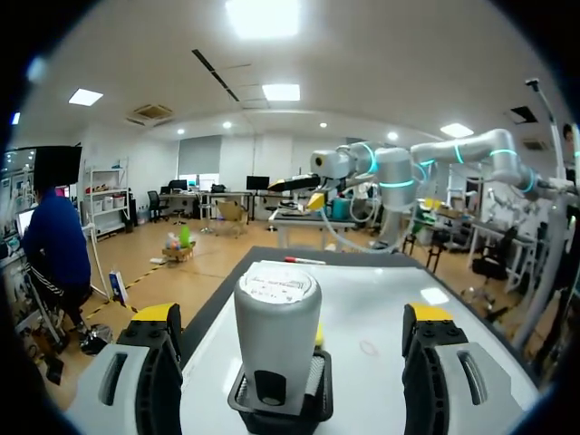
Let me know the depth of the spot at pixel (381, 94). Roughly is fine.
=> ~92 in.
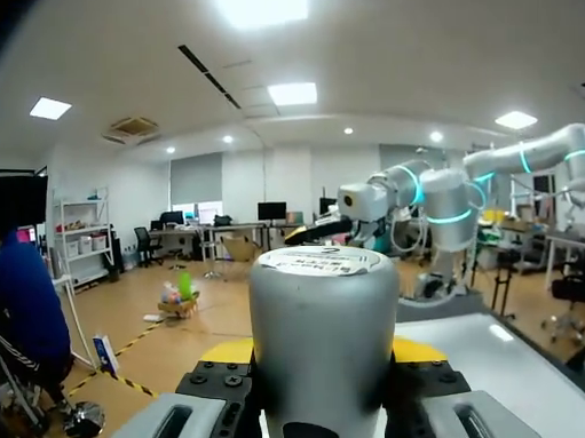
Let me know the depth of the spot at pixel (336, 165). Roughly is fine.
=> ~198 in.
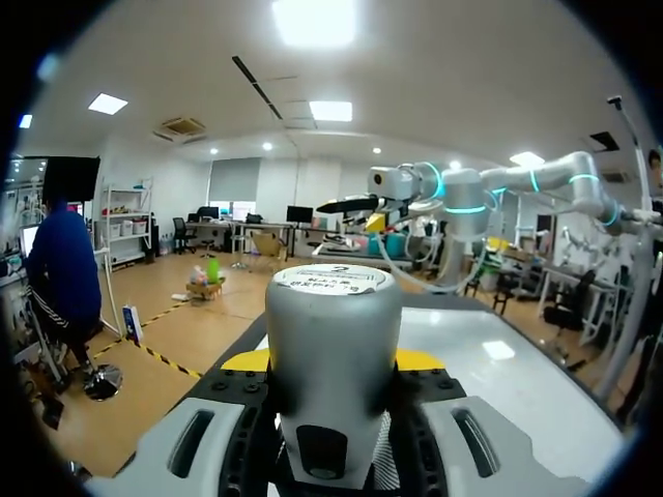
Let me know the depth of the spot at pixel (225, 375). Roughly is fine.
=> ~3 in.
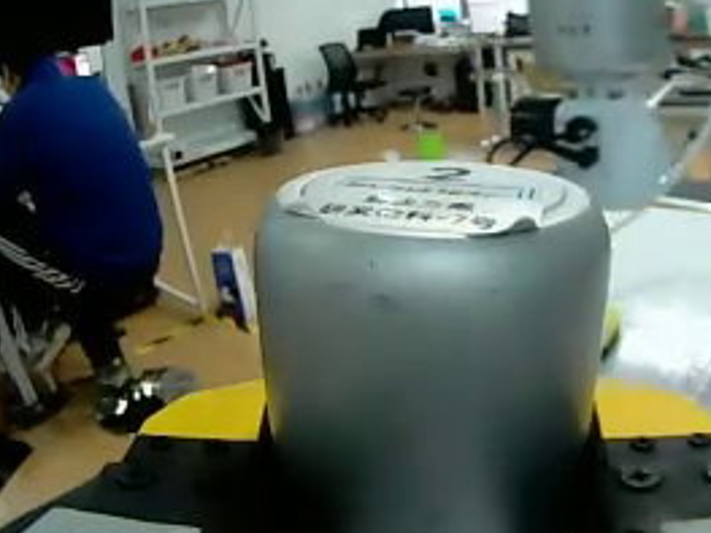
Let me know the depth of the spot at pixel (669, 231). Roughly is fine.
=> ~24 in.
